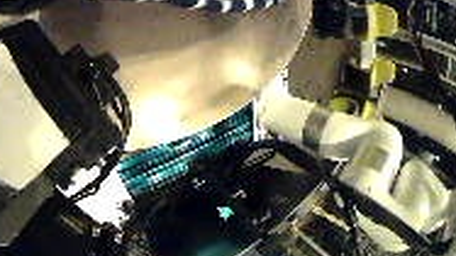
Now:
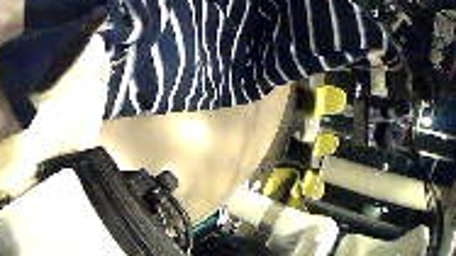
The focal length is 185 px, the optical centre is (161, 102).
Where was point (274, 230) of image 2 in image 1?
[321, 139]
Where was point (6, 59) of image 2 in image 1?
moved
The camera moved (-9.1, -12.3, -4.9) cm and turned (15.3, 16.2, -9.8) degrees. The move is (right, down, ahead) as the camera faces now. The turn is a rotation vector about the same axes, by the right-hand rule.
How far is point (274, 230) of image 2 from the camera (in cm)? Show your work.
In image 1: (321, 139)
Lens distortion: too large to triangulate
Depth by eye ~ 35.1 cm
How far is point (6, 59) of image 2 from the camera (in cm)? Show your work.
In image 1: it moved, so can't triangulate
Depth by eye ~ 9.4 cm
